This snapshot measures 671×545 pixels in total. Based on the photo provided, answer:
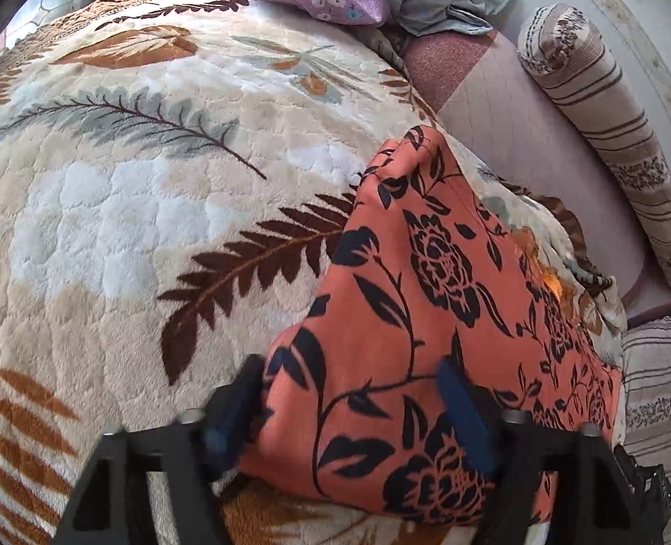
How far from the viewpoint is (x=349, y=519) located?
0.099 metres

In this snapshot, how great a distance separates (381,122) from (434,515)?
317mm

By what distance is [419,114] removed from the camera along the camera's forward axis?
12.65 inches

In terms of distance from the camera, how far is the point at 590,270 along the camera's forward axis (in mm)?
369

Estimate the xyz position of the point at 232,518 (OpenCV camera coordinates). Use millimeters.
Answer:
(-44, 100, 80)

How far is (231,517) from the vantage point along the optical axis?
0.263 feet

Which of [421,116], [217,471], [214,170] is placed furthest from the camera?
[421,116]

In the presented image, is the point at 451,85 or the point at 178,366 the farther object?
the point at 451,85

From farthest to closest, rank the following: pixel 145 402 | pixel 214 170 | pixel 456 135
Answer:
pixel 456 135 → pixel 214 170 → pixel 145 402

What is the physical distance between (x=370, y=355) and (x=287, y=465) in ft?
0.169

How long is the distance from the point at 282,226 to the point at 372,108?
0.198 m

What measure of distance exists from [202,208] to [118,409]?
103 millimetres

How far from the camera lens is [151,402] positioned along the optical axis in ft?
0.290

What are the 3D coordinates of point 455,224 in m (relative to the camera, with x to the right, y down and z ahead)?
(0.079, -0.032, 0.177)

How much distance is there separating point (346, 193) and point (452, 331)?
0.111m

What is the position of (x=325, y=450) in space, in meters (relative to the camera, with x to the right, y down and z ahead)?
(-0.004, 0.061, 0.085)

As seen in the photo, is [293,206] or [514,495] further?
[293,206]

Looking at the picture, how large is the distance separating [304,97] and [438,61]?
269 millimetres

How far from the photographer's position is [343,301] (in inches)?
4.37

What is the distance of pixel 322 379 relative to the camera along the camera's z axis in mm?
95

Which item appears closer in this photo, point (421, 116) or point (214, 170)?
point (214, 170)

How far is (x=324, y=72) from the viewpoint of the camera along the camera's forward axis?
0.260 metres

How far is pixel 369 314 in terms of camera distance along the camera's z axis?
11.3 centimetres
